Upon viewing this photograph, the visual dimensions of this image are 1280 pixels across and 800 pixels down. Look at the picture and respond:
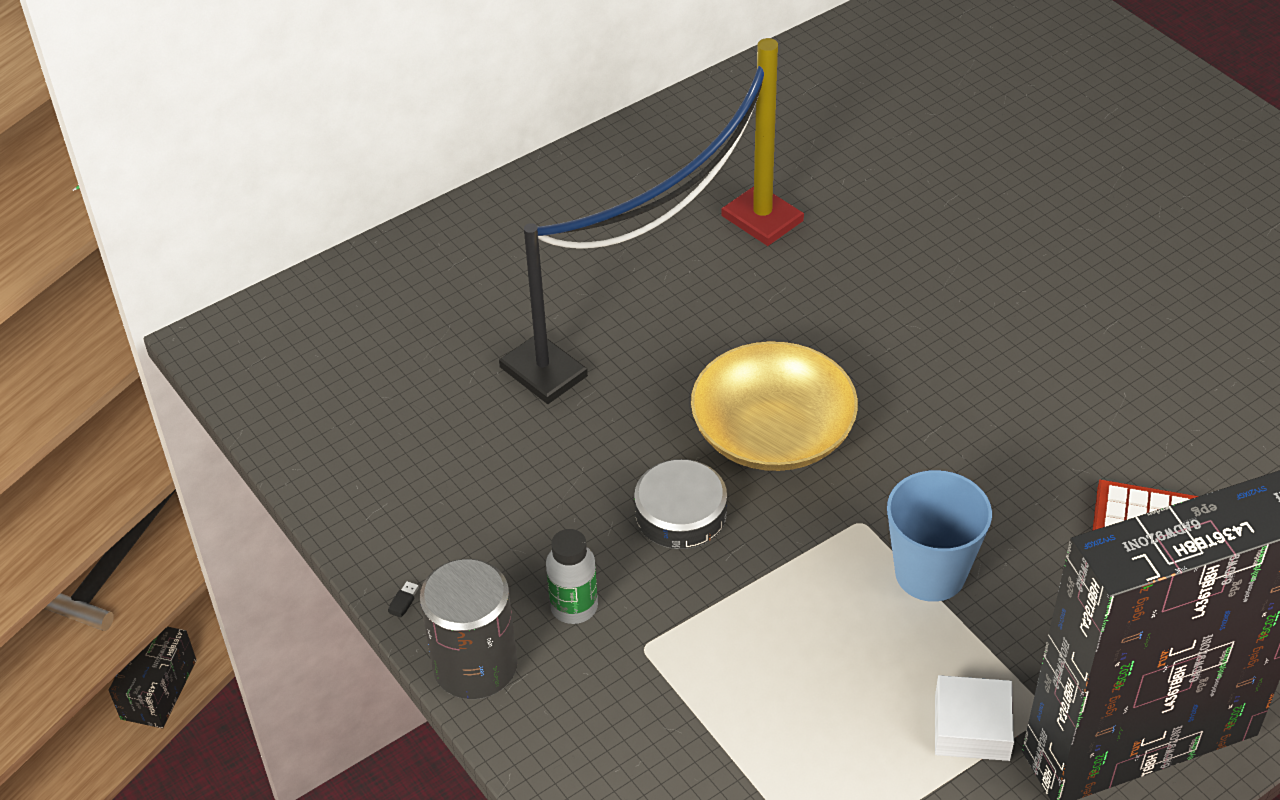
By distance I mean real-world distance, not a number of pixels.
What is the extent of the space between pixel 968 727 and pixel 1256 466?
43.3cm

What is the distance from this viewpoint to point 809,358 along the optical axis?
6.140ft

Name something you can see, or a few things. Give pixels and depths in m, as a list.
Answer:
- can (469,628): 1.574 m
- box (974,718): 1.593 m

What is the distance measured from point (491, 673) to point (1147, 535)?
565 mm

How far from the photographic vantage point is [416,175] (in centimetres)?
205.4

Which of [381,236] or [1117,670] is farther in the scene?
[381,236]

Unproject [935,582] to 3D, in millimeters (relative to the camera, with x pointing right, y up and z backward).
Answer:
(259, -160, -1681)

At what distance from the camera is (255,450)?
1852 mm

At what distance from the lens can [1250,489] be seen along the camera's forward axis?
1.417m

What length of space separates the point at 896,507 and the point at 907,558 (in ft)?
0.165

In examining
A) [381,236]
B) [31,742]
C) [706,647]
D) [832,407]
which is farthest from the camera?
[31,742]

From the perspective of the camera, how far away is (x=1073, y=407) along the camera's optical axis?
6.114ft

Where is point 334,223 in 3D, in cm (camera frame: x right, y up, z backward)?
(-32.2, 18.6, -202.5)

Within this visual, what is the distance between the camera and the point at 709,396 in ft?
6.091

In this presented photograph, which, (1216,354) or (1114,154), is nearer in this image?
(1216,354)

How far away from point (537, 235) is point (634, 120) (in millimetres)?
442

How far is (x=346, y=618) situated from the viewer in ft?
8.079

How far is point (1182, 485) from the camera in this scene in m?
1.794
